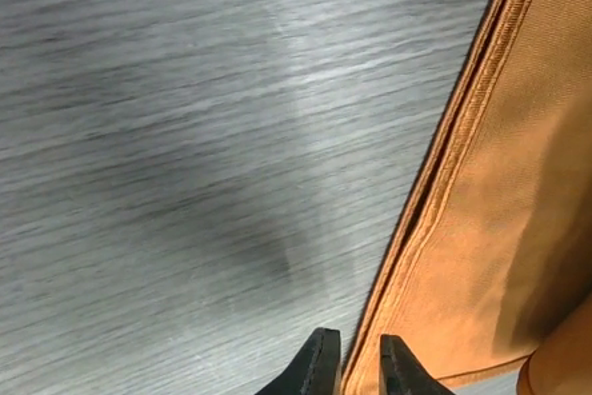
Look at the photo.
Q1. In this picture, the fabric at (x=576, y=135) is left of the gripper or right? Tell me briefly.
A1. Right, that's it.

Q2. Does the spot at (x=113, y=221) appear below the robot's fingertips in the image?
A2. No.

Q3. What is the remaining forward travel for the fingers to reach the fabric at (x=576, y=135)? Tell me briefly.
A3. 2.2 in ahead.

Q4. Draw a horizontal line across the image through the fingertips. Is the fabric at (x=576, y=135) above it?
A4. Yes.

